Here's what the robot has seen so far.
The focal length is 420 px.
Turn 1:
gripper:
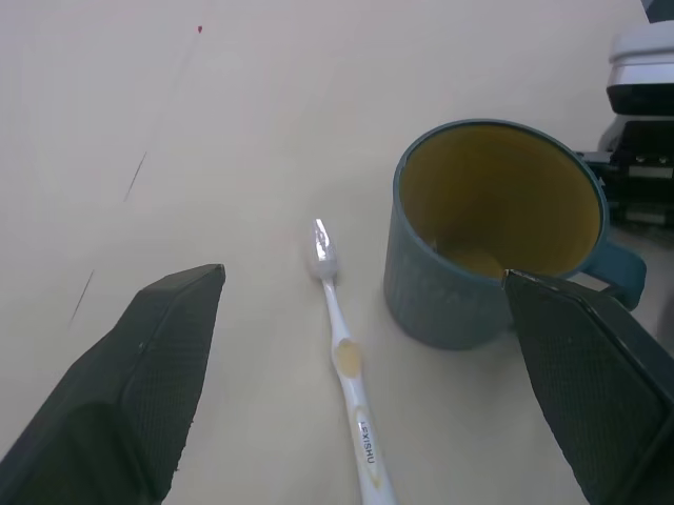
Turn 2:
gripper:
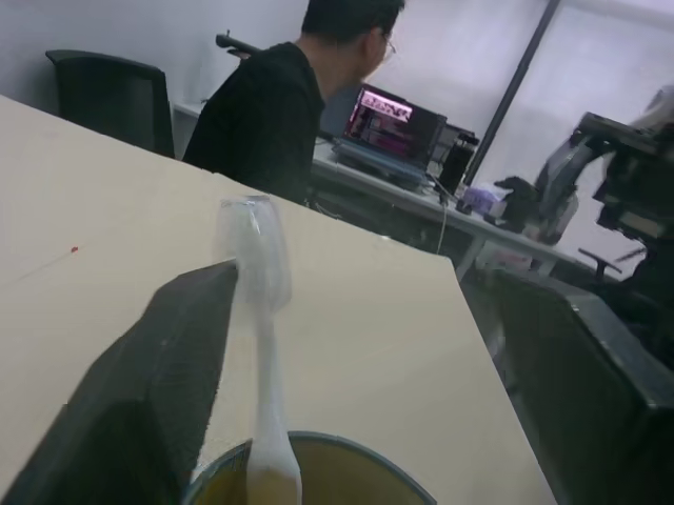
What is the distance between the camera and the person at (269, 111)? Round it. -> around 0.80 metres
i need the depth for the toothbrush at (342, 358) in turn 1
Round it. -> around 0.22 metres
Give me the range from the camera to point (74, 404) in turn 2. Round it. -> around 0.06 metres
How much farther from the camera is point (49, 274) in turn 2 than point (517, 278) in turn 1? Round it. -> 0.20 metres
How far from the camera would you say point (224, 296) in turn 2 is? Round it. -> around 0.09 metres
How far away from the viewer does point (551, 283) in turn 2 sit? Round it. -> around 0.08 metres
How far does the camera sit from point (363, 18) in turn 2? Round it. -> around 0.84 metres
